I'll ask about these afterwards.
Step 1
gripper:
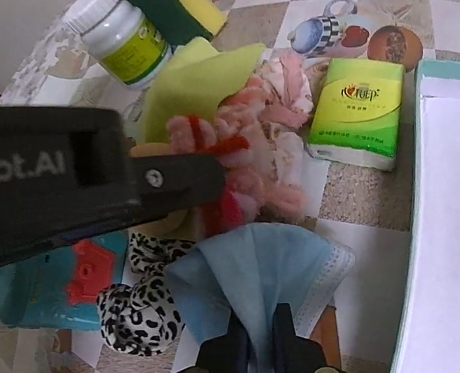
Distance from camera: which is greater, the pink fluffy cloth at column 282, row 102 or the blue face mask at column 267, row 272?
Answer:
pink fluffy cloth
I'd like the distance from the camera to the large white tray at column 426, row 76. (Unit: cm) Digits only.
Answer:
15.0
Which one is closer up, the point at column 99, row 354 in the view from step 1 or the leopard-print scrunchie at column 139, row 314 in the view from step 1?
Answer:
leopard-print scrunchie at column 139, row 314 in the view from step 1
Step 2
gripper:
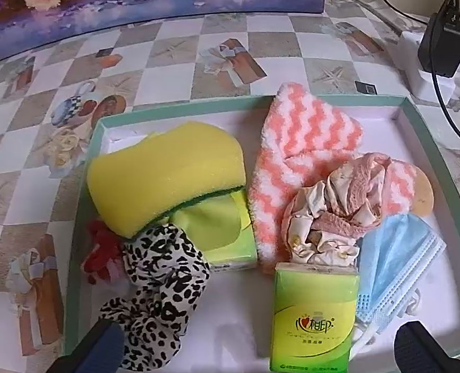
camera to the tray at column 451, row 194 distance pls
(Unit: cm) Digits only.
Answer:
22.0
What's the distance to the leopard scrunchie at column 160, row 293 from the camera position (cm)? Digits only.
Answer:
17.5
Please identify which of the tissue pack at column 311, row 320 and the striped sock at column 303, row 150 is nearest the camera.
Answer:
tissue pack
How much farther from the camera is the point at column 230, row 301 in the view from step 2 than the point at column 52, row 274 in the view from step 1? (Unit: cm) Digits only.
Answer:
5.7
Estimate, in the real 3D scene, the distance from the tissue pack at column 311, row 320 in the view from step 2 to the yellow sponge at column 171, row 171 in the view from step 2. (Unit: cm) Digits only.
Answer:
11.7
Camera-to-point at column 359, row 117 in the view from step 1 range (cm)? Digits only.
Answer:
15.8
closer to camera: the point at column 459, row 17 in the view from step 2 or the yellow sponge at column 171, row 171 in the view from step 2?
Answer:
yellow sponge at column 171, row 171 in the view from step 2
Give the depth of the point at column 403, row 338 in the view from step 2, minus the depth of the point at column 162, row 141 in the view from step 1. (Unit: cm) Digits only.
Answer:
-8.6
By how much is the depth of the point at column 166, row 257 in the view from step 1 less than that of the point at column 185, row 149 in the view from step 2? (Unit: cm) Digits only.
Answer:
3.3
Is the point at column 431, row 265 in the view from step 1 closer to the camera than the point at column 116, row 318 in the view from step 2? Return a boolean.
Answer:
true
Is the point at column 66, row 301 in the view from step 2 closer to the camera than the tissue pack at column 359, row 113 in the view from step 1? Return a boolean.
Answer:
false
